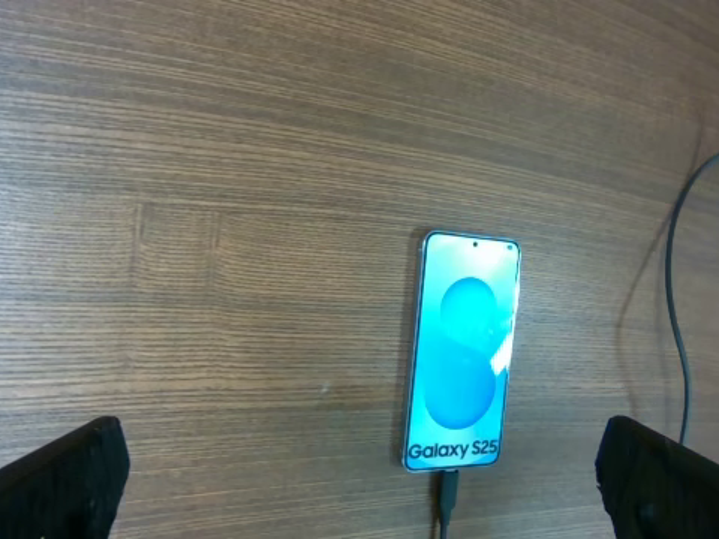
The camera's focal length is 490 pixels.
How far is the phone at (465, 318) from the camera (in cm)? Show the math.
True size ~ 14.5 cm
Endpoints: (450, 467), (474, 235)
Size in pixels = sqrt((474 - 450)**2 + (467 - 235)**2) = 233 px
Distance from the camera = focal length * true size / size in pixels = 490 * 14.5 / 233 = 30.5 cm
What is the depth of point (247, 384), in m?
0.261
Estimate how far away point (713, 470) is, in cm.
7.0
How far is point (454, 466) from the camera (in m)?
0.302
